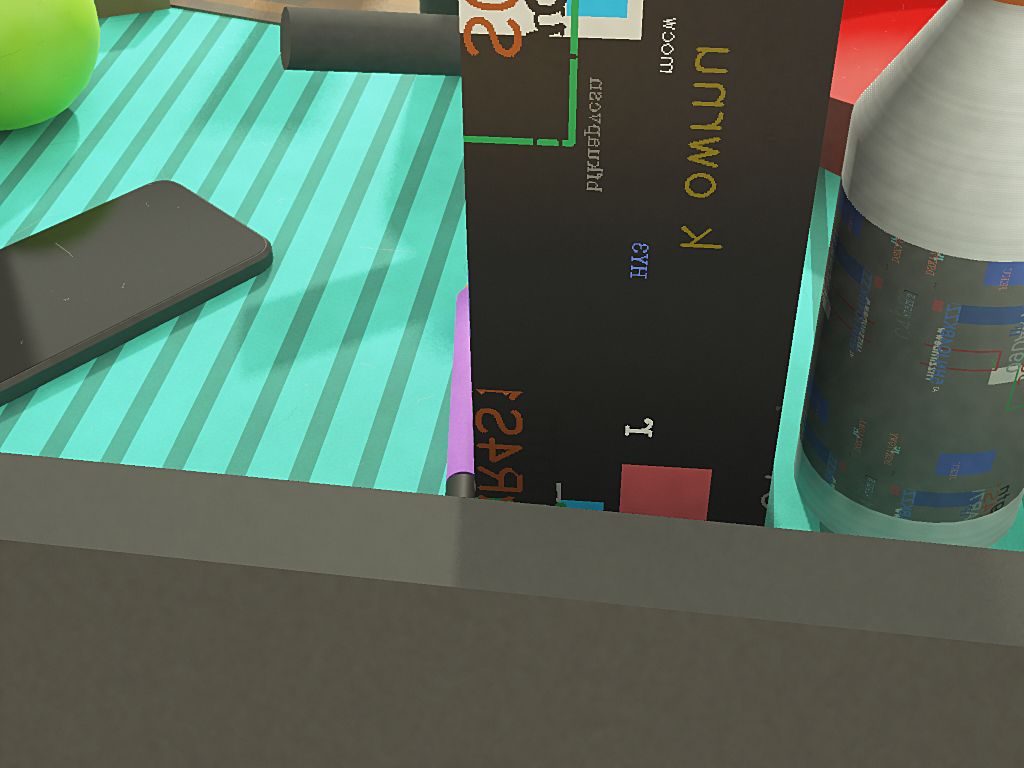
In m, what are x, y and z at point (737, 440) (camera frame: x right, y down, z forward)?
(0.044, 0.011, 0.275)

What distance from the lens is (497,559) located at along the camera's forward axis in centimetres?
22.3

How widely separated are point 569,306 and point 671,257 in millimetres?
22

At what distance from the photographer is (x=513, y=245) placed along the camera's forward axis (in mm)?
251

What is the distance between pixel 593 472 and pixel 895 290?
100mm

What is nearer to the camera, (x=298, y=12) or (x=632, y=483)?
(x=632, y=483)

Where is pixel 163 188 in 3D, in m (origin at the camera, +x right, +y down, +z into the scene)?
(-0.130, -0.073, 0.521)

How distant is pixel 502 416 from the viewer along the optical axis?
0.909ft

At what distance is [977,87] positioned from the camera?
1.014ft

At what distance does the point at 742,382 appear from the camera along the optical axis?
0.266 meters

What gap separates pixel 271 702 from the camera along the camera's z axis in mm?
244

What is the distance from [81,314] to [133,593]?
250mm

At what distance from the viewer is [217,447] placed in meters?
0.422

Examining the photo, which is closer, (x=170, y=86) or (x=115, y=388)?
(x=115, y=388)

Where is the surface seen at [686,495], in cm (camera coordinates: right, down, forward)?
(3.6, 2.3, 28.6)

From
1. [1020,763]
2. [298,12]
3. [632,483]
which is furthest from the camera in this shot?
[298,12]

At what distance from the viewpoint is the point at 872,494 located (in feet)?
1.231

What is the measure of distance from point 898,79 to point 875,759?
0.166m

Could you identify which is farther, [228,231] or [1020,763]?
[228,231]

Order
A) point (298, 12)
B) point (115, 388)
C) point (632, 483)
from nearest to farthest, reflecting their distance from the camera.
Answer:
point (632, 483)
point (115, 388)
point (298, 12)

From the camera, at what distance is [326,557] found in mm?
224

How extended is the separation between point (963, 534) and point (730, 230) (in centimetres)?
17.2

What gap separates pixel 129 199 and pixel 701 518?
30.4cm
